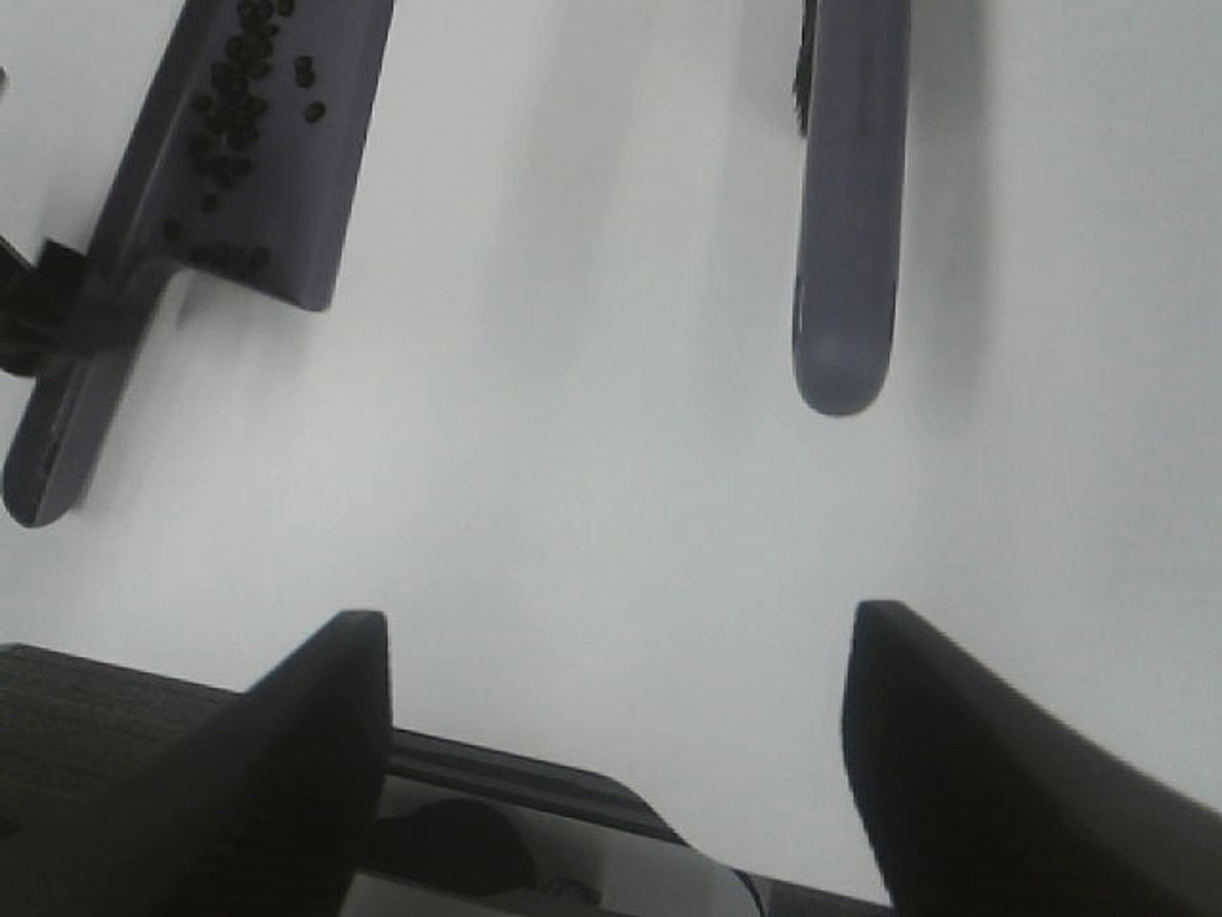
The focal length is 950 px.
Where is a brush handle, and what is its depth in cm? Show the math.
Location: (850, 251)
Edge pixels: (802, 206), (901, 210)
Span in the image = √((901 - 802)² + (210 - 206)²) = 99 px
Actual span ≈ 2.8 cm
Depth = focal length · actual span / span in the image = 950 · 2.8 / 99 = 26.9 cm
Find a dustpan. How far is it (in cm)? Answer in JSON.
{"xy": [251, 155], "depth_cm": 46.5}
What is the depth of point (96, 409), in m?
0.465
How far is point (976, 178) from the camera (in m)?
0.389
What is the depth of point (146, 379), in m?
0.467
